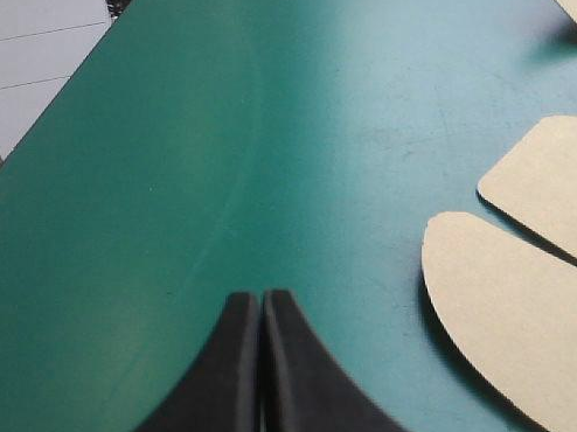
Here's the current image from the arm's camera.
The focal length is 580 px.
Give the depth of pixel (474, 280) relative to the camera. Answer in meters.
0.34 m
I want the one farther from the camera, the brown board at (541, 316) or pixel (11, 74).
Pixel (11, 74)
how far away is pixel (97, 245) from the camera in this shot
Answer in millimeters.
376 mm
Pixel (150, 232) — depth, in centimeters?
38 cm
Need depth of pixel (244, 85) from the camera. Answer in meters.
0.52 m
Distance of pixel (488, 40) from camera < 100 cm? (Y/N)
Y
